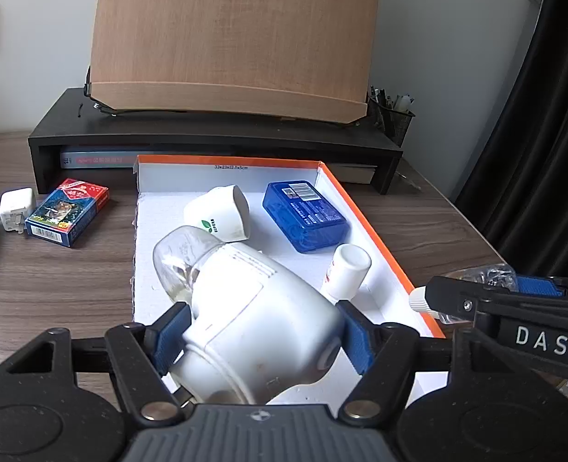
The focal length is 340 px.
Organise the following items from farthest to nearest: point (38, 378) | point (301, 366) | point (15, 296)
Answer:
1. point (15, 296)
2. point (301, 366)
3. point (38, 378)

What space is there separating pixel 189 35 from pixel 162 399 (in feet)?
1.393

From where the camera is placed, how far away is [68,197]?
320 mm

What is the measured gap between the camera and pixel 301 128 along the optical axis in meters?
0.445

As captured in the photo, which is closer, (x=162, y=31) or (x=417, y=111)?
(x=162, y=31)

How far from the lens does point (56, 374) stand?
0.064m

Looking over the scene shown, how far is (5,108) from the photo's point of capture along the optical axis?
1.382ft

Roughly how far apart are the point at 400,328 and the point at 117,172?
411 mm

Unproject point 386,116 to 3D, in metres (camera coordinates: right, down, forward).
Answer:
(0.191, -0.211, 0.595)

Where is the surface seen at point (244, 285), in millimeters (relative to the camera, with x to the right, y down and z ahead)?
(-14, 20, 122)

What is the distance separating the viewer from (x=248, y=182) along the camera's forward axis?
417mm

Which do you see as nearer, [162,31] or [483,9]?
[162,31]

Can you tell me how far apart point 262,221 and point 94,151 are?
23.7cm

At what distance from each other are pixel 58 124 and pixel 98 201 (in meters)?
0.114

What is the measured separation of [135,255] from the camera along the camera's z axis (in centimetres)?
30.4

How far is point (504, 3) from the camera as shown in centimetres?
56.4

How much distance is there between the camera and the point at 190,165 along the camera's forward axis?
38.4 centimetres
